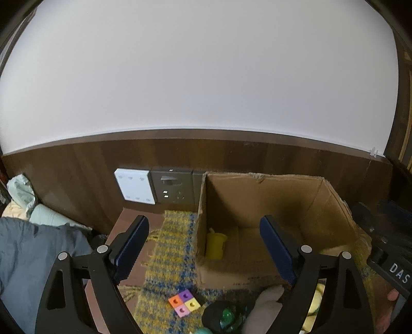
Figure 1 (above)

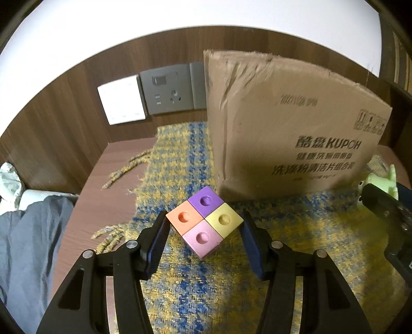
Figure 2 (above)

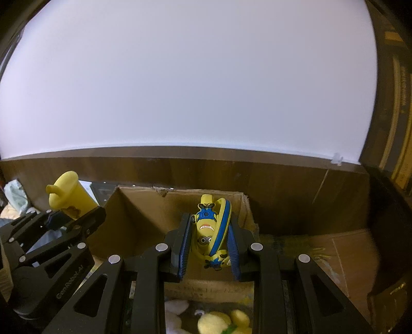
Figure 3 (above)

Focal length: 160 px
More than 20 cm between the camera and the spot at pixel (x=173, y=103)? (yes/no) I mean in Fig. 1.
Yes.

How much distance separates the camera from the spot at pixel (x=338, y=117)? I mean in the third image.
Approximately 21.5 cm.

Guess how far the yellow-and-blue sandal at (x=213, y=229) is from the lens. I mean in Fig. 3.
Approximately 10.3 cm.

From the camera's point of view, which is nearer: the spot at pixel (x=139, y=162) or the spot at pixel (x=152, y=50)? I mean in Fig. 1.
The spot at pixel (x=152, y=50).

